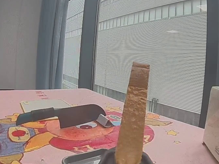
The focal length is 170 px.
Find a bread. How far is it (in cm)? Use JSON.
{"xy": [133, 120], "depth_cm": 8.4}
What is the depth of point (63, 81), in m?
2.498
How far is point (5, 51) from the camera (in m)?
3.238
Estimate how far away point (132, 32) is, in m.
1.421
